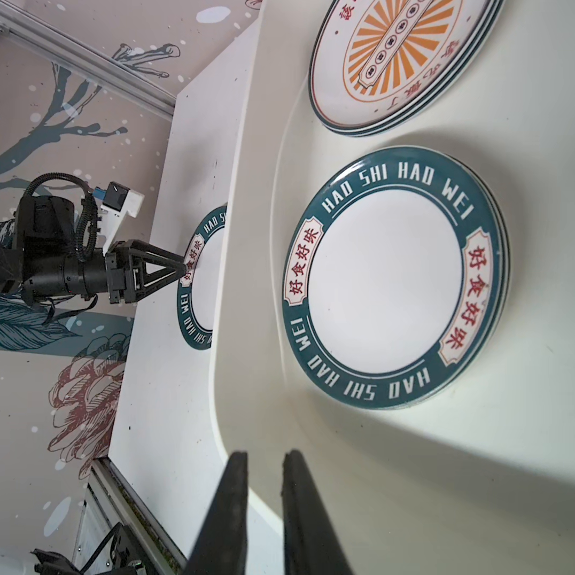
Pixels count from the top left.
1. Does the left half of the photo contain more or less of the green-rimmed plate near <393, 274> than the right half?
less
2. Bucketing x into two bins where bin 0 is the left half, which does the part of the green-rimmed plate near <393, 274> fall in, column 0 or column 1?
column 1
